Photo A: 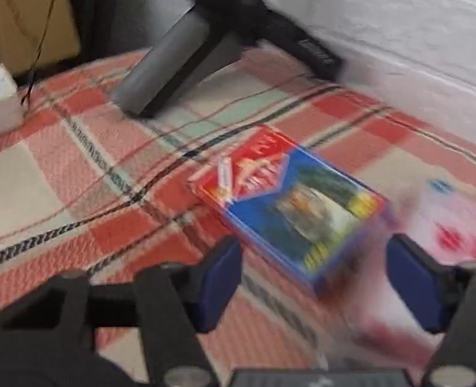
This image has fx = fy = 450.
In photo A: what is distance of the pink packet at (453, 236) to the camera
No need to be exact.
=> about 7 inches
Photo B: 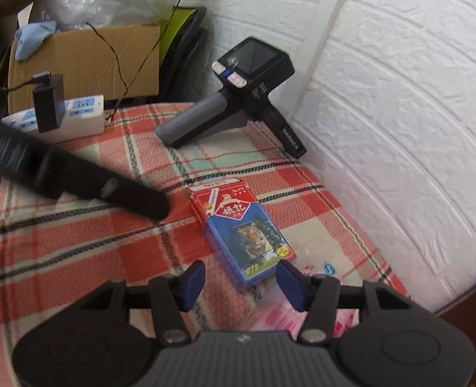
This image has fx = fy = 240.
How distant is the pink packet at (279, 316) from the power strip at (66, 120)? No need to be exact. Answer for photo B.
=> about 12 inches
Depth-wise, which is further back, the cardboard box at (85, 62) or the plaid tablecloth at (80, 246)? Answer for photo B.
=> the cardboard box
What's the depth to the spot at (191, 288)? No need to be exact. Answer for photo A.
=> about 4 inches
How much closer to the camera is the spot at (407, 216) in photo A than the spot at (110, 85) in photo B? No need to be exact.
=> 7 inches
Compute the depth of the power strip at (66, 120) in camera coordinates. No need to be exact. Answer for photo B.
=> about 9 inches
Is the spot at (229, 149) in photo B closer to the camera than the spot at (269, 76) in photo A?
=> yes
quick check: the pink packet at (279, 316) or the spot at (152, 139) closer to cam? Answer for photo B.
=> the pink packet at (279, 316)
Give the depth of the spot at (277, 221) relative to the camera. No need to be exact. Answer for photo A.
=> about 8 inches
